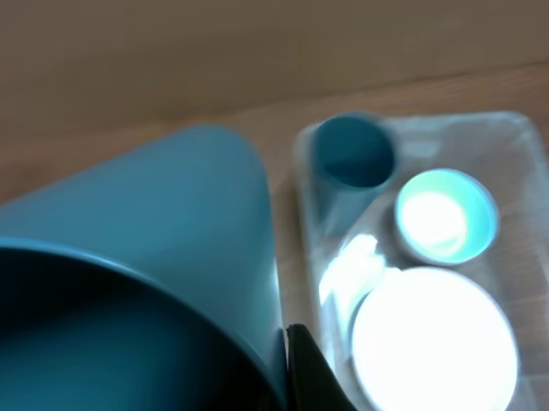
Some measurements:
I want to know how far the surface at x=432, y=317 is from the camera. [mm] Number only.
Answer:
448
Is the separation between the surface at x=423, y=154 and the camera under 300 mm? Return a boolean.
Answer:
false
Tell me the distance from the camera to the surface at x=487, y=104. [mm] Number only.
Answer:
597
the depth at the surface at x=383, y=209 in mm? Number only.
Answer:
529
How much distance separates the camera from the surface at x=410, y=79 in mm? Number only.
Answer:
608
